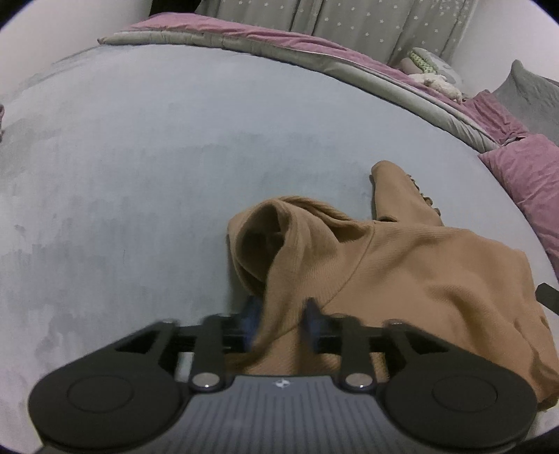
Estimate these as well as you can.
The tan sweater near <402, 279> lies at roughly 19.4 cm from the camera.
From the lens, the rolled duvet near <314, 52> is about 72.8 cm away.
The range from the camera to the grey bedsheet near <157, 175> is 25.2 cm.
The grey bedsheet near <157, 175> lies at a distance from point <122, 231> of about 8.3 cm.
The camera is separated from point <122, 231> by 19.8 cm.
